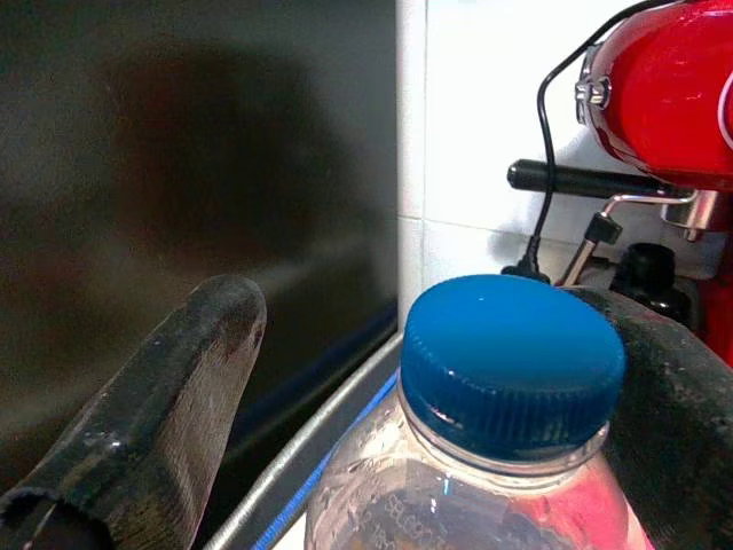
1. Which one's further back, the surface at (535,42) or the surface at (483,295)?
the surface at (535,42)
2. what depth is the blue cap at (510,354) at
6.4 centimetres
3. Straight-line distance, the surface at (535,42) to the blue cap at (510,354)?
48.2 centimetres
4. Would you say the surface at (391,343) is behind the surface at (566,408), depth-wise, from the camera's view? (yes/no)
yes
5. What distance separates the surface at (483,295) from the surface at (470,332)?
1.1 centimetres
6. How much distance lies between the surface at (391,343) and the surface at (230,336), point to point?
51.8 centimetres
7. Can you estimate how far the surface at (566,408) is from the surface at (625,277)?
37.4 centimetres
